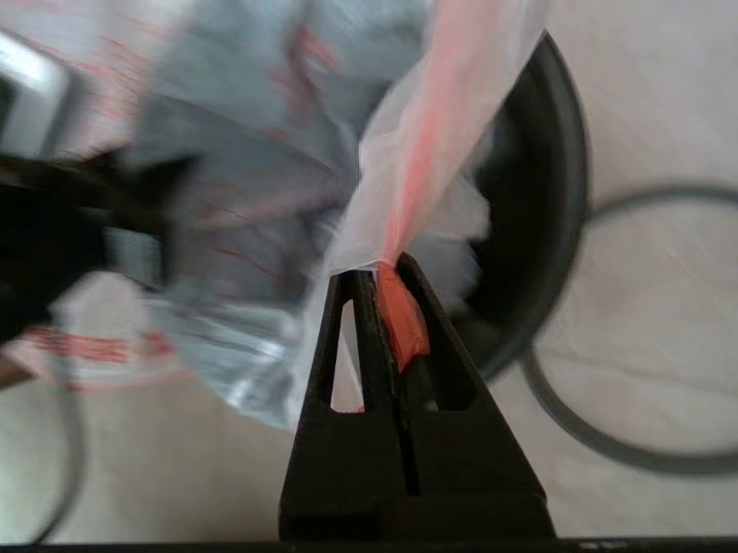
farthest of pixel (600, 261) and pixel (14, 525): Pixel (14, 525).
measured distance pixel (600, 261) to pixel (649, 25): 19.5 centimetres.
pixel (106, 504) range from camera: 76.1 centimetres.
Distance (pixel (726, 40), pixel (144, 425)): 78.8 centimetres.
farther target (pixel (144, 425), pixel (693, 320)): Pixel (144, 425).
pixel (14, 525) to pixel (106, 504) straight line: 27.6 centimetres.
lens-to-pixel (726, 40) distance: 39.9 centimetres.
